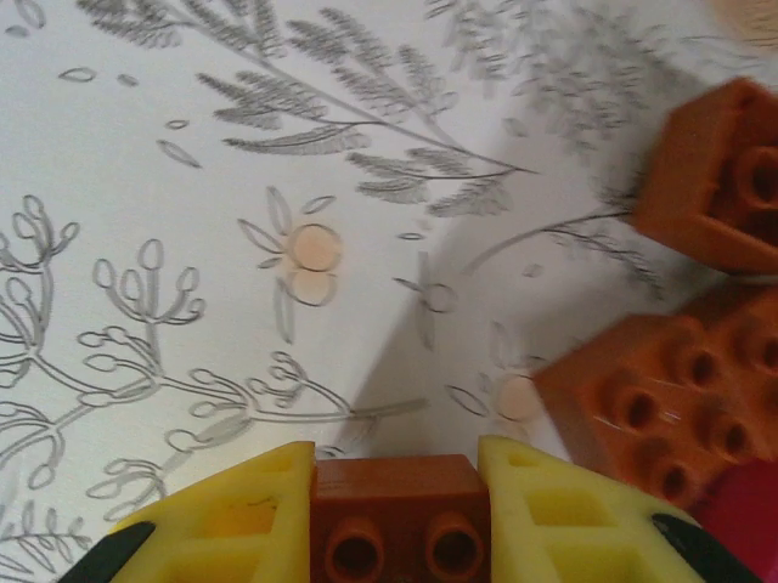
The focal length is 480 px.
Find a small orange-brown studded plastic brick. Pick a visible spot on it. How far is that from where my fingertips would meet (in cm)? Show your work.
Where the fingertips would meet: at (402, 465), depth ≈ 9.4 cm
Small orange-brown studded plastic brick: at (709, 197), depth ≈ 9.3 cm
Forward = object depth - fingertip depth = 9.3 - 9.4 = -0.1 cm
Right of the fingertips ≈ 6.1 cm
Down from the fingertips ≈ -5.3 cm
Distance = √(forward² + right² + down²) = √((-0.1)² + 6.1² + (-5.3)²) = 8.1 cm
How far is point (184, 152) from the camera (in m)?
0.10
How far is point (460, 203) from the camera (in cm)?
10.8
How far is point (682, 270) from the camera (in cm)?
11.8
